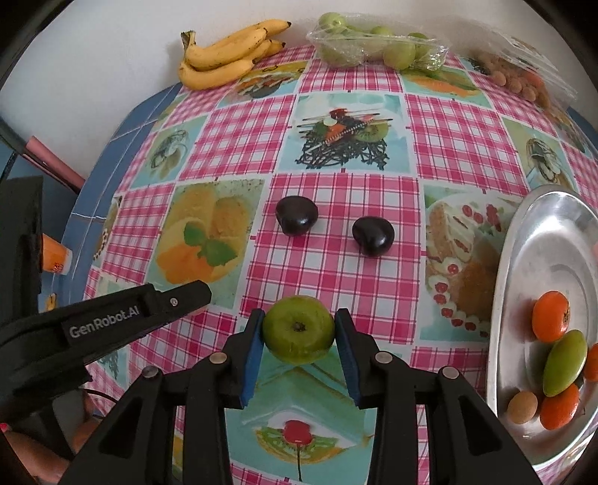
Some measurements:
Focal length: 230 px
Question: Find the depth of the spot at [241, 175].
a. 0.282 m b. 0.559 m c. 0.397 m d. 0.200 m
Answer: d.

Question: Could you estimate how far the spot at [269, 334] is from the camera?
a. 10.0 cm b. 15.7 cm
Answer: a.

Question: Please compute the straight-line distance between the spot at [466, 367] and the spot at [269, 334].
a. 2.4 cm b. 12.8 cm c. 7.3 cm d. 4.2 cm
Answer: b.

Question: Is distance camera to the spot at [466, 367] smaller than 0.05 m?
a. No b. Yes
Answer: a.

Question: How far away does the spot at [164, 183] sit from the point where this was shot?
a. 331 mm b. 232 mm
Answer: b.

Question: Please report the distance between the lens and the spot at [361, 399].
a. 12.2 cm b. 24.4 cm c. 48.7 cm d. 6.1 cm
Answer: d.

